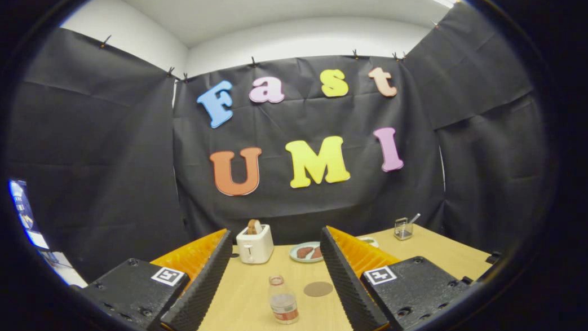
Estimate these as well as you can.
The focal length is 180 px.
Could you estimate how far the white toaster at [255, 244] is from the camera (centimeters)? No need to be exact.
70
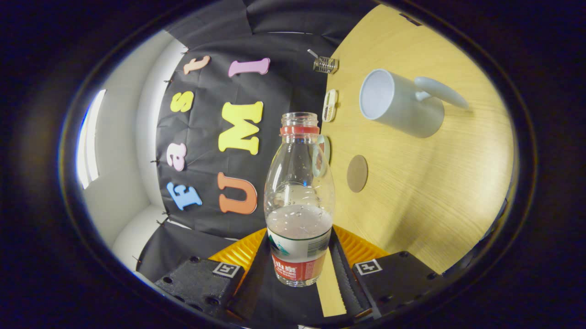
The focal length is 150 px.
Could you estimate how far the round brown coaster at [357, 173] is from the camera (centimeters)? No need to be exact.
33
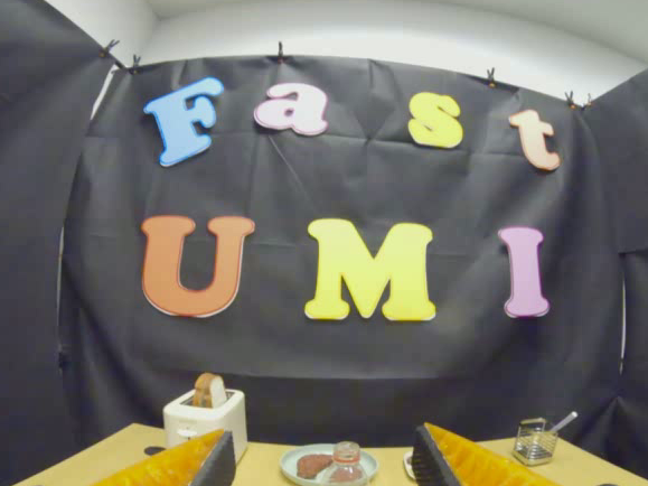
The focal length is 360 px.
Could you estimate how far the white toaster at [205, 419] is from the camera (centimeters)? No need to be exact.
55
